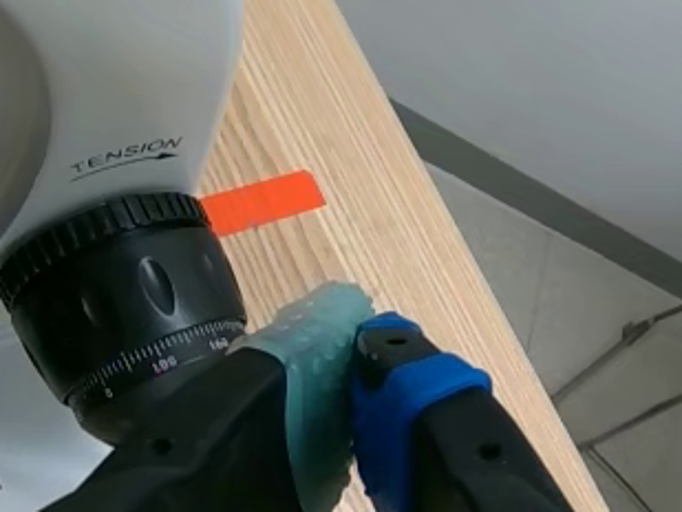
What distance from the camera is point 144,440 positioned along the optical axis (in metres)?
0.09

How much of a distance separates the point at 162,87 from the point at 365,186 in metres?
0.26

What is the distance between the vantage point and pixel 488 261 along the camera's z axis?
1457 millimetres

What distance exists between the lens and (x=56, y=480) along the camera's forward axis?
11.13 inches

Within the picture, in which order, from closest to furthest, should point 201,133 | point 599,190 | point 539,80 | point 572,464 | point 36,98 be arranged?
point 36,98, point 201,133, point 572,464, point 539,80, point 599,190

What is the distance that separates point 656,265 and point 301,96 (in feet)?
3.96

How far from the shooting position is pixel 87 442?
11.45 inches

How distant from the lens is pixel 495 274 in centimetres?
144.9

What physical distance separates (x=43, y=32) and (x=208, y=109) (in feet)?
0.17

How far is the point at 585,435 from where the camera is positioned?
4.549 feet

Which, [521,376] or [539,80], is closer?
[521,376]

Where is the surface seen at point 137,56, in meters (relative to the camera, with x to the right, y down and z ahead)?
(-0.038, -0.038, 0.173)

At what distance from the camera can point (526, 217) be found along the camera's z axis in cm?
152.4

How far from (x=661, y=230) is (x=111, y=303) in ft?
4.43

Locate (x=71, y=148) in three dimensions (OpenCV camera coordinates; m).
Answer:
(-0.056, -0.022, 0.190)

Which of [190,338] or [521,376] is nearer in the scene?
[190,338]

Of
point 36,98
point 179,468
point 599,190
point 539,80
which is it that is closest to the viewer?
point 179,468

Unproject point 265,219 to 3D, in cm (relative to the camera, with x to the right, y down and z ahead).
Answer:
(-3.4, -1.6, 41.2)

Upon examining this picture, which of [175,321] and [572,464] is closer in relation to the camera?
[175,321]

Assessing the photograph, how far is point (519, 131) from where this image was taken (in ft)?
4.52

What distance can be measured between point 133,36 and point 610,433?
1353 millimetres

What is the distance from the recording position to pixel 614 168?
135.6cm

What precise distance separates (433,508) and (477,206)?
4.675 feet
